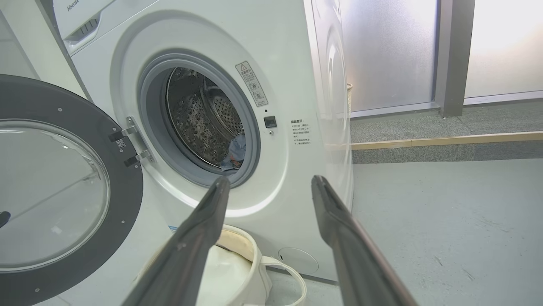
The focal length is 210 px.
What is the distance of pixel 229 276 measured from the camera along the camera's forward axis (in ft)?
1.700

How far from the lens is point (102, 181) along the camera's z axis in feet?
1.546

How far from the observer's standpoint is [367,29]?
973 millimetres

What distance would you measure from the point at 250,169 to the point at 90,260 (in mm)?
419

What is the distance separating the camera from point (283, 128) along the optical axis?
370 millimetres

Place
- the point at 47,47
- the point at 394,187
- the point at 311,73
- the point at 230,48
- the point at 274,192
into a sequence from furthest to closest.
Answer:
the point at 47,47
the point at 394,187
the point at 274,192
the point at 230,48
the point at 311,73

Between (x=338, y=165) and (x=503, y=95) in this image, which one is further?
(x=503, y=95)

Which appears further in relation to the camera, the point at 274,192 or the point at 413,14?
the point at 413,14

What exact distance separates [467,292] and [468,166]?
1.759 ft

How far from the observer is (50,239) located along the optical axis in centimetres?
40.3

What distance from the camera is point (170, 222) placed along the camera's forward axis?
703mm

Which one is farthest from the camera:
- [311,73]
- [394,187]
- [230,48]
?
[394,187]

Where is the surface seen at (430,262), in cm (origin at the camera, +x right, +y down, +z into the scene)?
(42.3, 29.5, 53.4)

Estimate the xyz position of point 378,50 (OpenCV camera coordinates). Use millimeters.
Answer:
(522, -487, 999)

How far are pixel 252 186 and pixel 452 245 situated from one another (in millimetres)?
577

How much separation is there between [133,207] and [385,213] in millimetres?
771

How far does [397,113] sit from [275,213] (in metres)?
0.915

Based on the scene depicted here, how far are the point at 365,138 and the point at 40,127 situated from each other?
105.7 cm

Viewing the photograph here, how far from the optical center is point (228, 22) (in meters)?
0.314

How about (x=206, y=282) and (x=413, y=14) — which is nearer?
(x=206, y=282)

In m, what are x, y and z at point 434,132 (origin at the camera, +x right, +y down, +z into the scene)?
(0.688, -0.076, 0.858)

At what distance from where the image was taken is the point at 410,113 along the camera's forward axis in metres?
1.037

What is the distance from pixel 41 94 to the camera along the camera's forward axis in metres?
0.385
